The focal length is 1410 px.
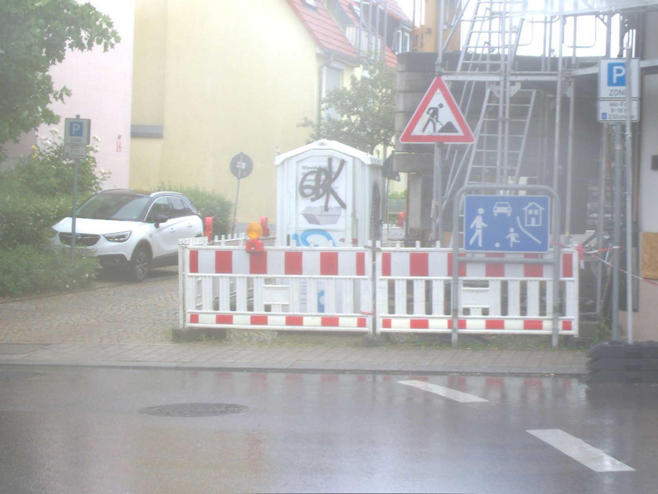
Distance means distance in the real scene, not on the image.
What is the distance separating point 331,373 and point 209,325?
8.48 ft

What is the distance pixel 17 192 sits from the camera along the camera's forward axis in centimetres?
2514

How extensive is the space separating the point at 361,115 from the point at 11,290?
19427 millimetres

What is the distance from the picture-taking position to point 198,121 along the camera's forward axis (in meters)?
41.7

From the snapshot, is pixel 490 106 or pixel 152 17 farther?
pixel 152 17

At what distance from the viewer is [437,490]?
785cm

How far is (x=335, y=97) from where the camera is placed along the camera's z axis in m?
41.6

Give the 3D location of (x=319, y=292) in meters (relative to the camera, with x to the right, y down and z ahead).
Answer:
(-0.10, 0.49, 15.29)

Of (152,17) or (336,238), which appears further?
(152,17)

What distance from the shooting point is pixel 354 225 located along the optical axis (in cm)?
1596

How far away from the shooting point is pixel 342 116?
126ft

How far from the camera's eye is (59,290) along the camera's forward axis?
2202cm

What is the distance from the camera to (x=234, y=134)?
1630 inches

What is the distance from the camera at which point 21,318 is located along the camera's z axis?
18.3m

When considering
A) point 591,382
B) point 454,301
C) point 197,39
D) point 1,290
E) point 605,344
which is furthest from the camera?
point 197,39

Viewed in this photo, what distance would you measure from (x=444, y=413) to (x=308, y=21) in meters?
31.0

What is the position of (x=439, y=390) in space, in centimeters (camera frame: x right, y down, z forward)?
(95, 122, 1216)

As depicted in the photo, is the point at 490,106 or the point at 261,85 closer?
the point at 490,106

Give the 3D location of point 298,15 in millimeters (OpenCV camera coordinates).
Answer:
(-872, -6622, 40691)

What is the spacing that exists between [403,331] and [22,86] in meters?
7.71

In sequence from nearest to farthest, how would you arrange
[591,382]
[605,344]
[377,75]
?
[591,382], [605,344], [377,75]

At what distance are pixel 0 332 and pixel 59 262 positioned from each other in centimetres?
519

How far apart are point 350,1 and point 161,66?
821cm
